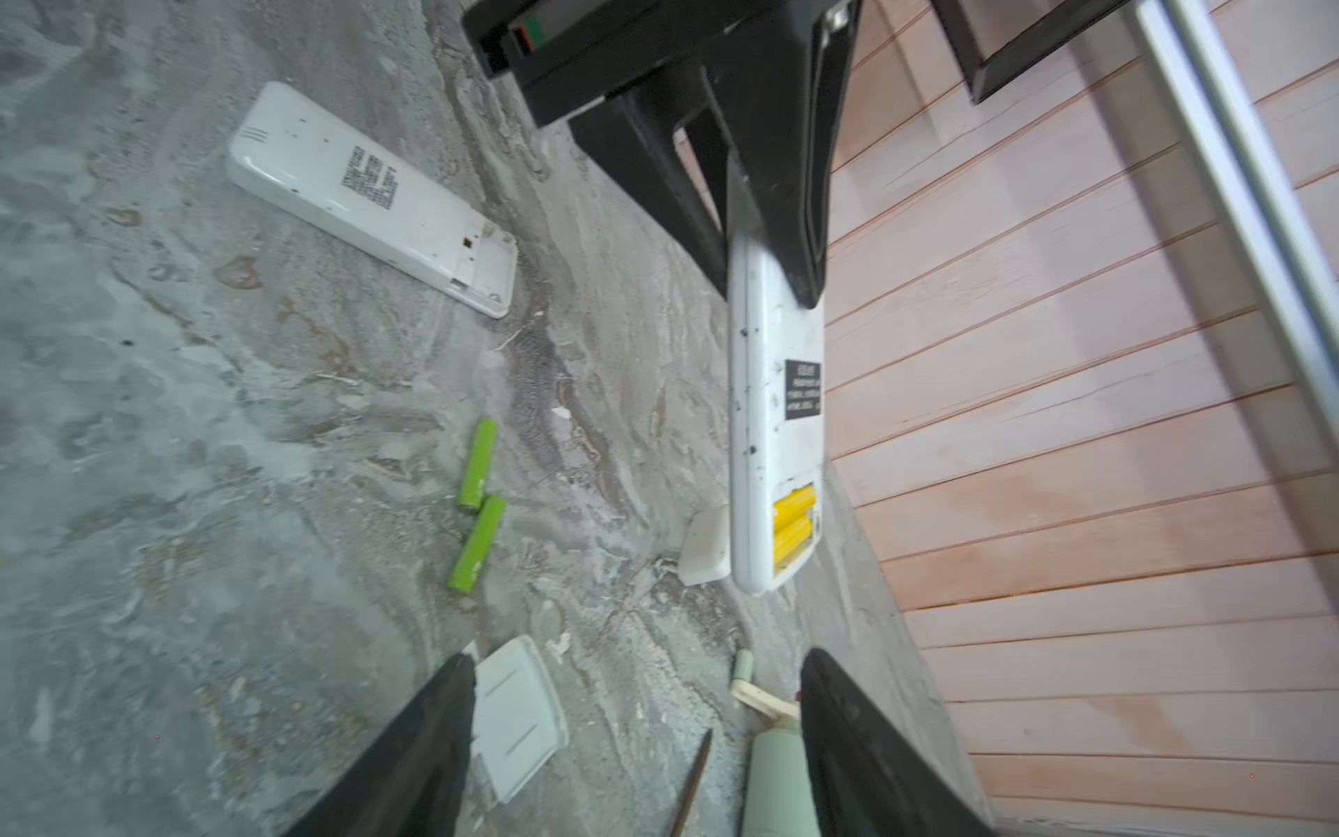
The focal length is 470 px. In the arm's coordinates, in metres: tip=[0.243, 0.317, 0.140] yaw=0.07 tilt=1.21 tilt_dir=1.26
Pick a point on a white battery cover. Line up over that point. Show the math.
White battery cover: at (518, 717)
Spot straight below the gripper: (383, 709)
Error right in the picture ~ 0.055 m
Error up in the picture ~ -0.002 m
Picture right, in the arm's axes = (cos(yaw), sin(yaw)) = (cos(0.07), sin(0.07)) = (0.998, 0.070)
Picture up, in the arm's axes = (-sin(yaw), cos(yaw)) = (-0.070, 0.998)
Move = error right * picture right + error up * picture up = 0.055 * (0.998, 0.070) + (-0.002) * (-0.070, 0.998) = (0.055, 0.002) m
New position = tip + move = (0.243, 0.317) + (0.055, 0.002) = (0.298, 0.319) m
Distance to move = sqrt(0.055**2 + 0.002**2) = 0.055 m
Lined up before the move (within 0.02 m)? 0.055 >= 0.02, so no
